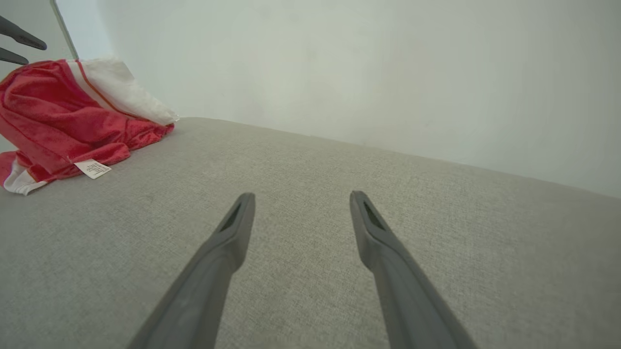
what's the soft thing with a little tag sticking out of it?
it's a piece of fabric, maybe a towel or a garment.

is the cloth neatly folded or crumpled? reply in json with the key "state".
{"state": "crumpled"}

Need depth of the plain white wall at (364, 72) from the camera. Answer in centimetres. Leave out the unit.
48.3

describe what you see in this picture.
a gripper's two dark fingers reach over a grey surface with a crumpled red and white cloth at the left, part of another dark gripper above it, and a pale wall behind.

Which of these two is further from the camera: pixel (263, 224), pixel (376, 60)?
pixel (376, 60)

